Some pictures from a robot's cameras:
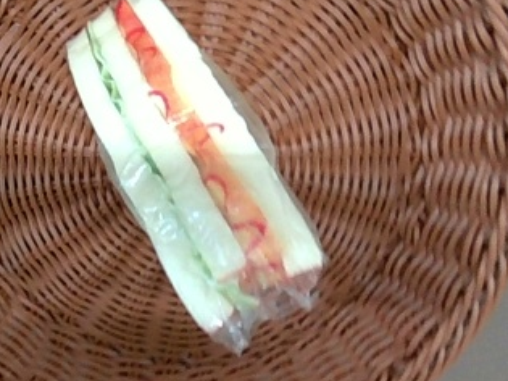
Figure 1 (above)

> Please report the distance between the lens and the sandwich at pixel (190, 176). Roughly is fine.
22 cm.
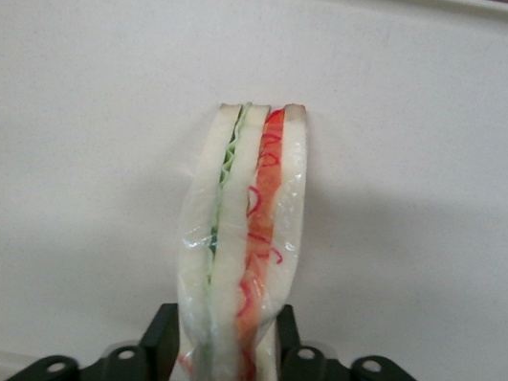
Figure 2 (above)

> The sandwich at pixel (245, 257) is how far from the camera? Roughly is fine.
14 cm.
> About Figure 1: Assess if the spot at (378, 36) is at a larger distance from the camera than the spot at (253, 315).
Yes.
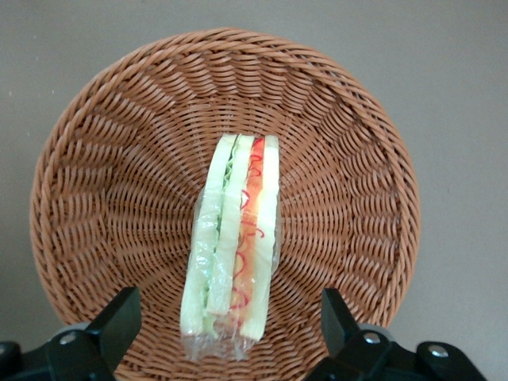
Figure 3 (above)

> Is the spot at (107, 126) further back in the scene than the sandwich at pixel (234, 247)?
Yes.
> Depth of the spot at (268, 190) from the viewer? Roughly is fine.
21 cm.
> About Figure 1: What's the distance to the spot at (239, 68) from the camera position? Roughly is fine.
29 cm.
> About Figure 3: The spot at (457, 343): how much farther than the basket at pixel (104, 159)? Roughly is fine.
6 cm.
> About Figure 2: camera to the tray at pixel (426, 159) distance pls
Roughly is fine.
20 cm.
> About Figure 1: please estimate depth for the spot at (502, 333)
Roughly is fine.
35 cm.
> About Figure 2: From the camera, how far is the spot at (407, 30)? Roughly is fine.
19 cm.
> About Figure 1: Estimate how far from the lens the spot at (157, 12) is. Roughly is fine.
25 cm.
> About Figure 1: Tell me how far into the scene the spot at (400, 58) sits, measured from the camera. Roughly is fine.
30 cm.
